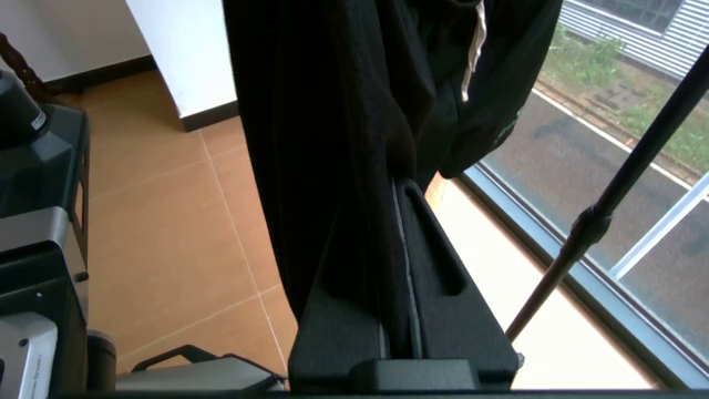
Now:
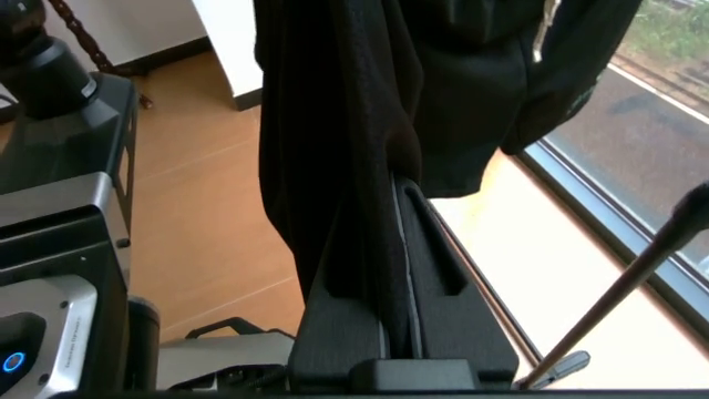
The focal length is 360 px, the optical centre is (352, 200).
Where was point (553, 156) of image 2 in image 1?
[487, 177]
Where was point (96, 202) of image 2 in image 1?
[54, 237]
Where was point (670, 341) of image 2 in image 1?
[589, 338]
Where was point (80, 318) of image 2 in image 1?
[41, 356]
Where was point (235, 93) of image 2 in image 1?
[182, 114]
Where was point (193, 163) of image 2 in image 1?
[136, 186]
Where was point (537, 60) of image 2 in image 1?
[465, 99]
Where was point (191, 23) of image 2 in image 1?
[132, 41]
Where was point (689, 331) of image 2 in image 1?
[603, 328]
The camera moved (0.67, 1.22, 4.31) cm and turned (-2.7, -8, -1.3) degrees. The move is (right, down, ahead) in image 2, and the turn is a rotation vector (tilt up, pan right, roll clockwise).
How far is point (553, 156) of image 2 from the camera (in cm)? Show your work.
In image 1: (487, 177)
Lens distortion: small
Corrected for the turn = (487, 177) rotated by (2.7, 8, 1.3) degrees = (549, 162)
Parallax in y = 162 - 156 = 6 px, too small to triangulate
Depth by eye ≈ 131.5 cm
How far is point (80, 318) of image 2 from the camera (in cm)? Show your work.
In image 1: (41, 356)
Lens distortion: small
Corrected for the turn = (41, 356) rotated by (2.7, 8, 1.3) degrees = (121, 316)
Parallax in x = 121 - 80 = 41 px
Pixels from centre = 121 - 352 = -231 px
Depth = (focal length * move right - pixels from centre * move ahead) / parallax = (360 * 0.67 - (-231) * 4.31) / 41 = (241.2 - (-995.61)) / 41 = 1236.81 / 41 = 30.2 cm
